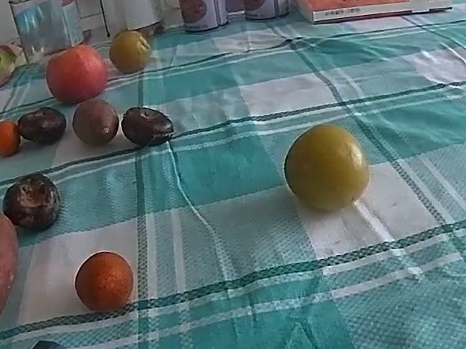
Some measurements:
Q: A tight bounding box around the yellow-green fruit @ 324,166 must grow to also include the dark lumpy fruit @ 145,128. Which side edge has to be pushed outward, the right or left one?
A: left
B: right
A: A
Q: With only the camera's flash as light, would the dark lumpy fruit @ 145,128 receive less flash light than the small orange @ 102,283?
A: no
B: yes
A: B
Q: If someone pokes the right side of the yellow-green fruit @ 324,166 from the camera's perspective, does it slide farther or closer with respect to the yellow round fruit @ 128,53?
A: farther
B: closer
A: B
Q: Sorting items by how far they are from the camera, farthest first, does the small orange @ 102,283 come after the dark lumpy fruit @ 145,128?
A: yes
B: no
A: A
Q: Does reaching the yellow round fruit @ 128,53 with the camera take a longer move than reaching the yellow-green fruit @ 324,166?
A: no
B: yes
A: B
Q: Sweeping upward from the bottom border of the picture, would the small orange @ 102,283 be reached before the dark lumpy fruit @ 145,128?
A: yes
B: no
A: A
